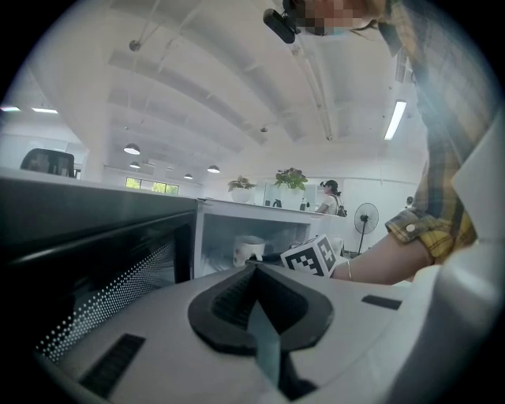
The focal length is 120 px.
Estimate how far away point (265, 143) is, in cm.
469.0
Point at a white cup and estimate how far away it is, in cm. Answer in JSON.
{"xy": [248, 246], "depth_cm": 32.1}
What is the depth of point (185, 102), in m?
2.551
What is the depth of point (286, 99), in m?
2.291
